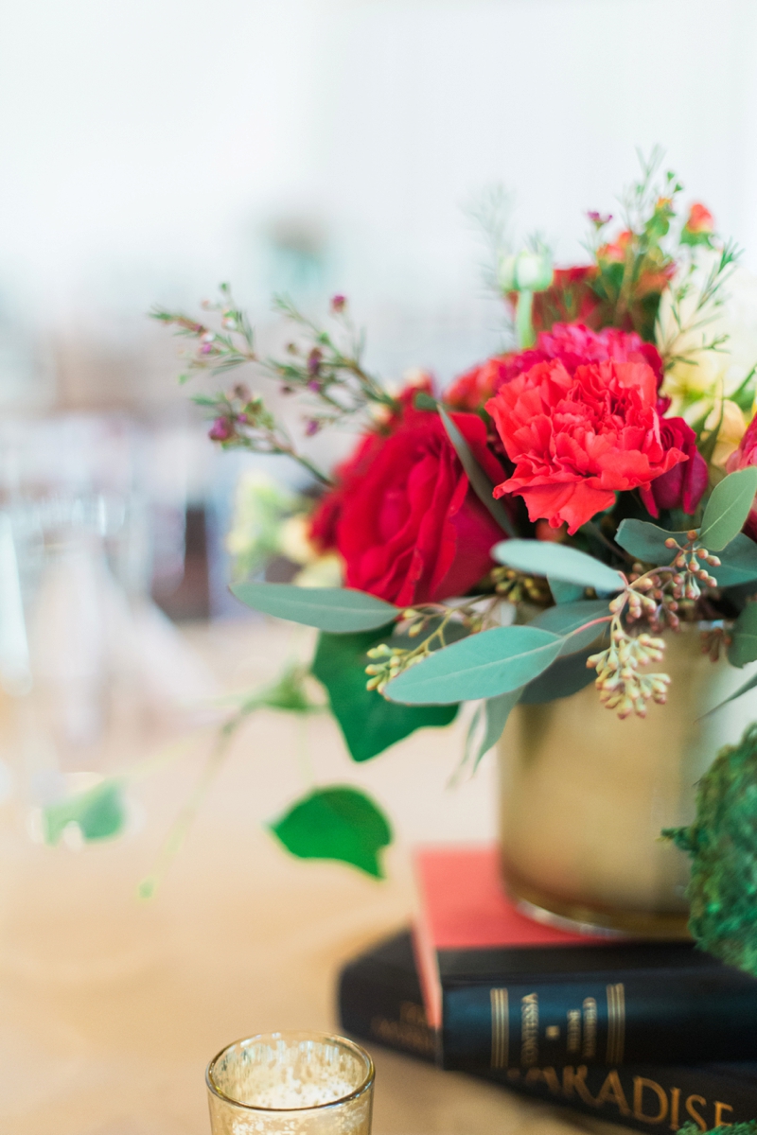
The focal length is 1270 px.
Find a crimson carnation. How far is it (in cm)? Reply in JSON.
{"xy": [546, 351], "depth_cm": 46.4}
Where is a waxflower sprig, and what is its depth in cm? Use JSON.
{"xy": [293, 375], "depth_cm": 52.8}
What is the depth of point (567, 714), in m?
0.51
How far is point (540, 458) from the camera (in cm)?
43.9
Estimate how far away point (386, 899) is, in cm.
68.8
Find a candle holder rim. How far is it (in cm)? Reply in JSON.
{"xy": [303, 1035], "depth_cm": 43.5}
